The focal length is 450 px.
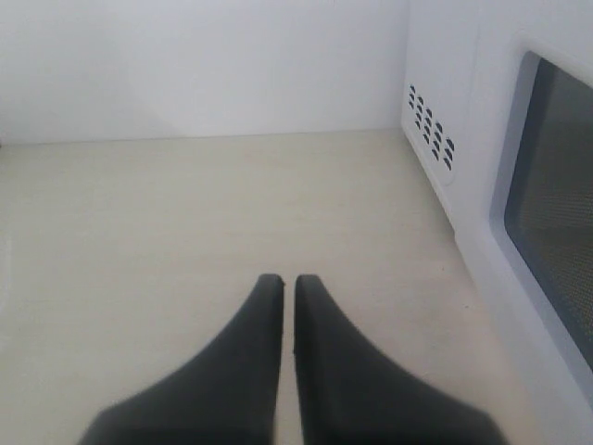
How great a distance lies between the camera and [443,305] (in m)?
0.374

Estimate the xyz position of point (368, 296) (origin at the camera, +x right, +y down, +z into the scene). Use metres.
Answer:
(0.062, 0.080, 0.387)

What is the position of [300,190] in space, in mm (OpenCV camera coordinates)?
(7, -14, 539)

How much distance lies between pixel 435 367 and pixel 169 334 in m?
0.203

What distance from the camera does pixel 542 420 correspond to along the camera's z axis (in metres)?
0.263

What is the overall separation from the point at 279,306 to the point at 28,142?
0.705 m

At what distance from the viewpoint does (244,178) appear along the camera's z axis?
22.51 inches

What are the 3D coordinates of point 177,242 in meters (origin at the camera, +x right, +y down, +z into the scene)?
(-0.120, 0.041, 0.465)

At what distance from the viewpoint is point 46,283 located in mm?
422

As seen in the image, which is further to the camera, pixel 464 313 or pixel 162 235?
pixel 162 235

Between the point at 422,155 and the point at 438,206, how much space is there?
7.0 cm

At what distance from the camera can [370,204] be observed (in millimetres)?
506

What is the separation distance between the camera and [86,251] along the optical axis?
0.460 meters

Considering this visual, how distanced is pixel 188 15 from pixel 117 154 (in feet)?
0.715

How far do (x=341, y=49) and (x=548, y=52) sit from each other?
0.369m

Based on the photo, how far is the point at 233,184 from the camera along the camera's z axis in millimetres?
562

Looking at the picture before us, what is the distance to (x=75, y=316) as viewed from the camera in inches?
15.15

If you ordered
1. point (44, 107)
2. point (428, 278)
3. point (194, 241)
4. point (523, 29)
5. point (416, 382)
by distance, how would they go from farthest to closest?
1. point (44, 107)
2. point (194, 241)
3. point (428, 278)
4. point (523, 29)
5. point (416, 382)

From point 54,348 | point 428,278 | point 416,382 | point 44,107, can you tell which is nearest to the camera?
point 416,382

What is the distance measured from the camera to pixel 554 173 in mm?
271

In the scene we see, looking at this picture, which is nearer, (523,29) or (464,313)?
(523,29)

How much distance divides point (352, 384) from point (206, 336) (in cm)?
31.4

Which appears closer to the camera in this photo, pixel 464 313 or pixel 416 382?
pixel 416 382
